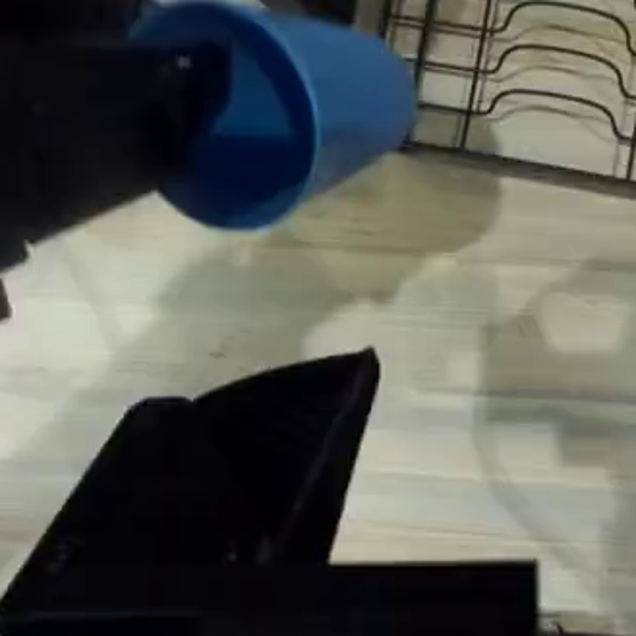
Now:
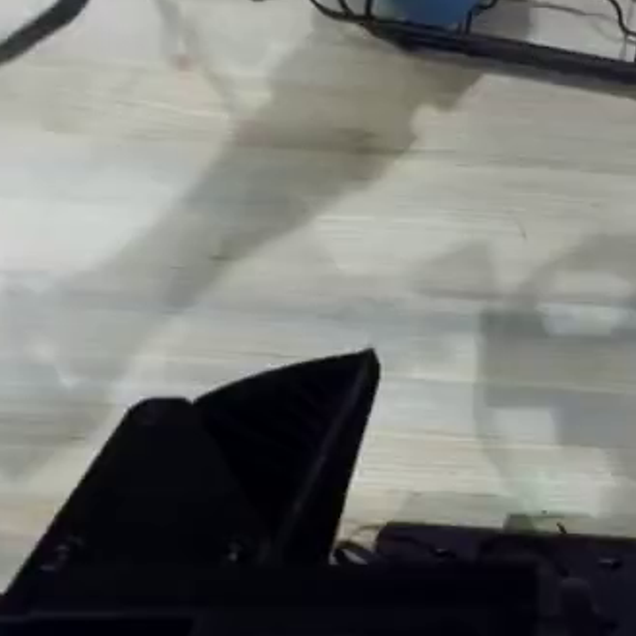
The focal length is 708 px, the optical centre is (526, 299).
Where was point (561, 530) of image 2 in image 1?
[558, 629]
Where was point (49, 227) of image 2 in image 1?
[50, 325]
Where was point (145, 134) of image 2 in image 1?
[148, 234]
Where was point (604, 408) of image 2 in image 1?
[601, 505]
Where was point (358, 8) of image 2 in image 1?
hidden
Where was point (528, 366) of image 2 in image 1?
[525, 462]
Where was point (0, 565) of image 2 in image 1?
out of view
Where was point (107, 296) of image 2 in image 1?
[106, 394]
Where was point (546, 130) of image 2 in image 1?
[542, 229]
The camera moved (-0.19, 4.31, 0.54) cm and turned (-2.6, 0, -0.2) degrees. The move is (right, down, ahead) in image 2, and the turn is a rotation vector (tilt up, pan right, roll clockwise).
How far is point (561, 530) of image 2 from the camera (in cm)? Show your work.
Match in image 1: (558, 629)
Lens distortion: small
Corrected for the turn = (558, 629) rotated by (2.6, 0, 0.2) degrees = (556, 591)
Shift in y = 591 - 530 = 61 px
Pixels from centre = 591 - 299 = 292 px
Depth = (focal length * move down - pixels from centre * move ahead) / shift = (708 * 4.31 - 292 * 0.54) / 61 = (3051.48 - 157.68) / 61 = 2893.8 / 61 = 47.4 cm
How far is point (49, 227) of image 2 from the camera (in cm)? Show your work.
Match in image 1: (50, 325)
Lens distortion: small
Corrected for the turn = (50, 325) rotated by (2.6, 0, 0.2) degrees = (50, 291)
Shift in y = 291 - 227 = 64 px
Pixels from centre = 291 - 299 = -8 px
Depth = (focal length * move down - pixels from centre * move ahead) / shift = (708 * 4.31 - (-8) * 0.54) / 64 = (3051.48 - (-4.32)) / 64 = 3055.8 / 64 = 47.7 cm
